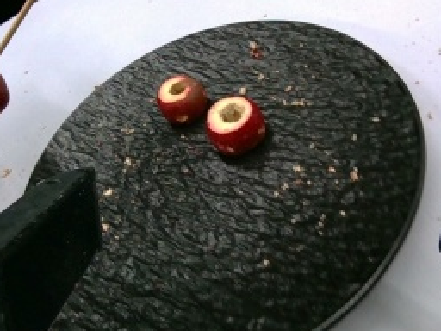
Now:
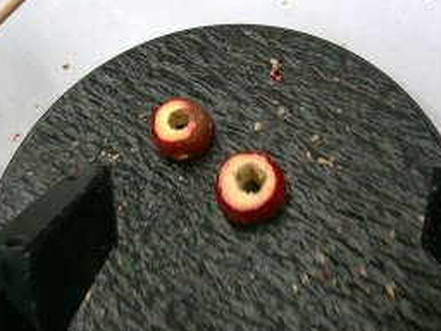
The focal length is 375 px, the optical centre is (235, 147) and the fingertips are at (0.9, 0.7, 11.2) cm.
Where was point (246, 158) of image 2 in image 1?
[229, 100]
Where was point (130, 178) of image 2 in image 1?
[143, 140]
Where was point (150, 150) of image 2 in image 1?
[159, 123]
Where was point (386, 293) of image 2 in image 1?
[351, 177]
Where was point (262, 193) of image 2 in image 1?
[241, 119]
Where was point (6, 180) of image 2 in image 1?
[45, 155]
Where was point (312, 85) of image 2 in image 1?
[285, 55]
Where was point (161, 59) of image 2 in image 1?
[166, 59]
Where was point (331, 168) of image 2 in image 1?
[303, 106]
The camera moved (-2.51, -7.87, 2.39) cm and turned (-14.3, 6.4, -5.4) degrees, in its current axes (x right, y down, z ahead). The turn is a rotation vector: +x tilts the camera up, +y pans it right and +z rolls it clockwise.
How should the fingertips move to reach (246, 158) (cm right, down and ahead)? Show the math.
In image 1: (229, 100)
Lens distortion: small
With the camera's turn undone = (229, 100) rotated by (14.3, -6.4, 5.4) degrees = (194, -3)
Disparity in y = -3 - 158 = -161 px
Pixels from centre = -3 - 147 = -150 px
Depth = (focal length * move down - pixels from centre * move ahead) / disparity = (375 * (-7.87) - (-150) * 2.39) / (-161) = (-2951.25 - (-358.5)) / (-161) = -2592.75 / (-161) = 16.1 cm
Right of the camera = (x - centre x) * depth / focal length = (246 - 235) * 16.1 / 375 = 0.5 cm
Down from the camera = (y - centre y) * depth / focal length = (158 - 147) * 16.1 / 375 = 0.5 cm
Offset = (right, down, depth) - fingertips = (0.5, 0.5, 16.1) - (0.9, 0.7, 11.2) = (-0.4, -0.2, 4.9) cm
Between the fingers? no
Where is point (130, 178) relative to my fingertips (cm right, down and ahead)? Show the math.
In image 1: (143, 140)
Lens distortion: small
With the camera's turn undone = (143, 140) rotated by (14.3, -6.4, 5.4) degrees = (98, 30)
Disparity in y = 30 - 178 = -148 px
Pixels from centre = 30 - 147 = -117 px
Depth = (focal length * move down - pixels from centre * move ahead) / disparity = (375 * (-7.87) - (-117) * 2.39) / (-148) = (-2951.25 - (-279.63)) / (-148) = -2671.62 / (-148) = 18.1 cm
Right of the camera = (x - centre x) * depth / focal length = (130 - 235) * 18.1 / 375 = -5.1 cm
Down from the camera = (y - centre y) * depth / focal length = (178 - 147) * 18.1 / 375 = 1.5 cm
Offset = (right, down, depth) - fingertips = (-5.1, 1.5, 18.1) - (0.9, 0.7, 11.2) = (-6.0, 0.8, 6.9) cm
Between the fingers? no
